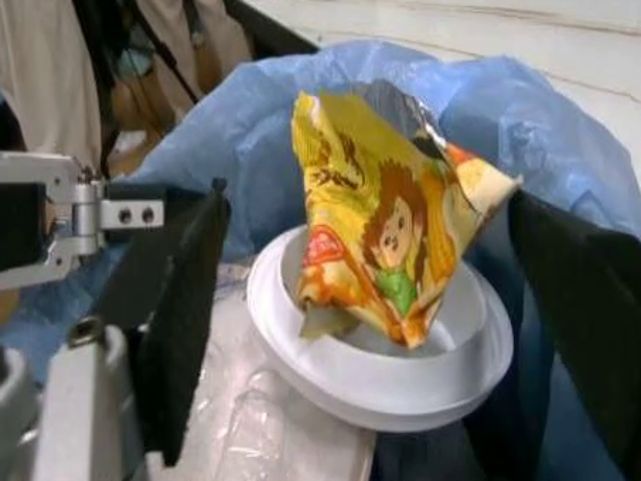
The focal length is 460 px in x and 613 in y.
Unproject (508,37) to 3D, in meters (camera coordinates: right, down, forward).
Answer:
(0.187, -0.152, 0.445)

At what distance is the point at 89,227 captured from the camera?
0.20m

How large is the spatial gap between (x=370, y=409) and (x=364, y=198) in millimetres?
49

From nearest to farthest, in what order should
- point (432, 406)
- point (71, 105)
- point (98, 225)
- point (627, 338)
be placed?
point (627, 338)
point (432, 406)
point (98, 225)
point (71, 105)

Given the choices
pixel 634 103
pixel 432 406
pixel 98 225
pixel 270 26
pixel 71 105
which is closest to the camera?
pixel 432 406

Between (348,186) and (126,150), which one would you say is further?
(126,150)

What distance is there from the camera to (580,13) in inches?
17.52

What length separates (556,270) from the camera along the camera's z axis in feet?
0.36

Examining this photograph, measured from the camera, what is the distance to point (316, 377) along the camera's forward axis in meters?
0.14

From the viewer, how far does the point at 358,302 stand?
0.439 ft

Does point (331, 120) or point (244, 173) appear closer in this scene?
point (331, 120)

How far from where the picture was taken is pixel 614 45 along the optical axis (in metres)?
0.40

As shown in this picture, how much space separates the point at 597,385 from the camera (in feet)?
0.32

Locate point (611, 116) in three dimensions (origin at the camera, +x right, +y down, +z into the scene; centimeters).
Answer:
(22.0, -7.0, 33.8)

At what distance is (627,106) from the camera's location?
342 mm

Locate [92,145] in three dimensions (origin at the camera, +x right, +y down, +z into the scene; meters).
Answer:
(-0.618, -0.195, 1.228)

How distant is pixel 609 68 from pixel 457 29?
0.496 ft

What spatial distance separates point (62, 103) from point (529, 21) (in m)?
1.09

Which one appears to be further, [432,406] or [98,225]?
[98,225]

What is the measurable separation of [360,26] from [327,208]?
0.43 meters

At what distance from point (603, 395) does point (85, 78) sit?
51.33 inches

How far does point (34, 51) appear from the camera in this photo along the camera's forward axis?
1051 millimetres
